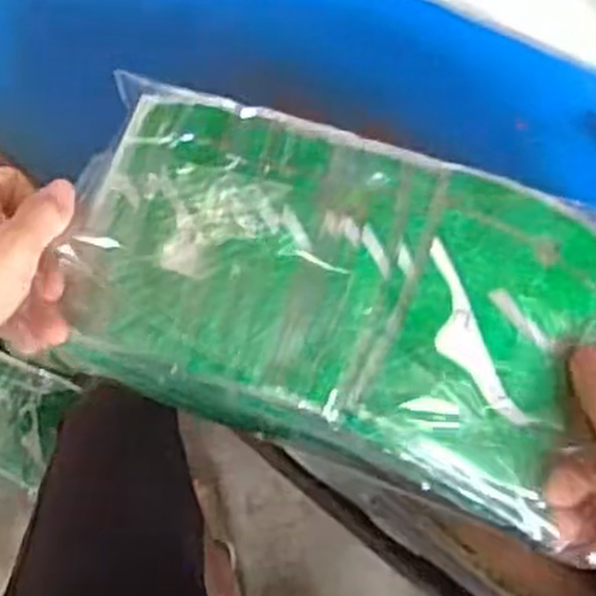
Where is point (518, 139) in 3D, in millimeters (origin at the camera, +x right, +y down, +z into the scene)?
(129, -96, 553)

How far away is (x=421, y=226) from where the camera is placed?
417 millimetres

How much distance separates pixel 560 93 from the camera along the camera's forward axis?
56.5 cm

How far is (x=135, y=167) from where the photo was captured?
440 millimetres

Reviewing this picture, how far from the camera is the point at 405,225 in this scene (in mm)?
415

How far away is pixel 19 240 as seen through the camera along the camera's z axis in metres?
0.388

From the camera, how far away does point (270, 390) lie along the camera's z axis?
39.3 cm

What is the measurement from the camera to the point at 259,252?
1.321 ft

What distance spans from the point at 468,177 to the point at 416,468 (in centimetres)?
13.9

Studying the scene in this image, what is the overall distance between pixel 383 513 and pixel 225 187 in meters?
0.185

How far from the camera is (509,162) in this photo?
0.549 metres

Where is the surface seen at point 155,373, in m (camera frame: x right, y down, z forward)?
(-0.065, 0.033, 0.400)

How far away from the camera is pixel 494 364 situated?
16.17 inches

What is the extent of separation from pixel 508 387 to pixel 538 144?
19.8 centimetres

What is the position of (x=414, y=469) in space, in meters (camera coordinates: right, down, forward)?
(0.048, 0.073, 0.402)

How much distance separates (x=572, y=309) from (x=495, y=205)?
59mm
